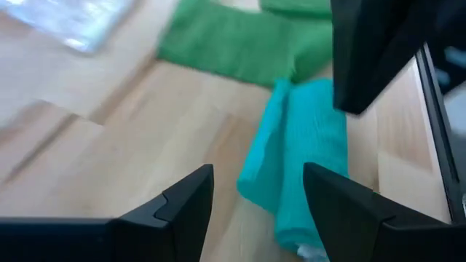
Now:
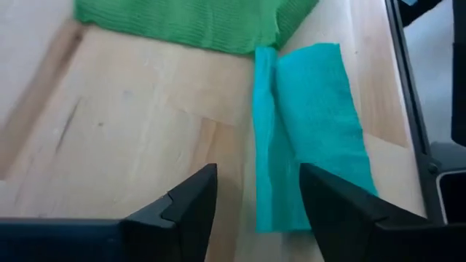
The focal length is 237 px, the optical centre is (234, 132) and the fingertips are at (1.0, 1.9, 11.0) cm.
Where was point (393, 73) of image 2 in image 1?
[418, 103]
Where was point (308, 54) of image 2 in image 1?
[312, 86]
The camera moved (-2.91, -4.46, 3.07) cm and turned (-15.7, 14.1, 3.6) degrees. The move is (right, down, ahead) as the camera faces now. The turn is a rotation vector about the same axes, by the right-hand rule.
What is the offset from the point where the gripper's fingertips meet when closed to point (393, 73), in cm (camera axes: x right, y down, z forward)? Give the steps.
Same point in image 1: (418, 103)
Lens distortion: small
With the camera's turn undone = (418, 103) rotated by (15.7, -14.1, -3.6) degrees = (344, 33)
Parallax in x = 344 - 393 = -49 px
Pixels from centre = 344 - 234 = 110 px
Depth = (focal length * move right - pixels from centre * move ahead) / parallax = (237 * (-2.91) - 110 * 3.07) / (-49) = (-689.67 - 337.7) / (-49) = -1027.37 / (-49) = 21.0 cm
Right of the camera: about 14.3 cm
Down from the camera: about -5.4 cm
Offset = (right, down, depth) - fingertips = (14.3, -5.4, 21.0) - (1.0, 1.9, 11.0) = (13.3, -7.3, 10.0) cm
Would the fingertips close on that exact spot? no
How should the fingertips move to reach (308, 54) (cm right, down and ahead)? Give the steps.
Same point in image 1: (312, 86)
Lens distortion: small
With the camera's turn undone = (312, 86) rotated by (15.7, -14.1, -3.6) degrees = (250, 14)
Parallax in x = 250 - 308 = -58 px
Pixels from centre = 250 - 234 = 16 px
Depth = (focal length * move right - pixels from centre * move ahead) / parallax = (237 * (-2.91) - 16 * 3.07) / (-58) = (-689.67 - 49.12) / (-58) = -738.79 / (-58) = 12.7 cm
Right of the camera = (x - centre x) * depth / focal length = (308 - 234) * 12.7 / 237 = 4.0 cm
Down from the camera = (y - centre y) * depth / focal length = (54 - 132) * 12.7 / 237 = -4.2 cm
Offset = (right, down, depth) - fingertips = (4.0, -4.2, 12.7) - (1.0, 1.9, 11.0) = (3.0, -6.1, 1.7) cm
Would the fingertips close on that exact spot? no
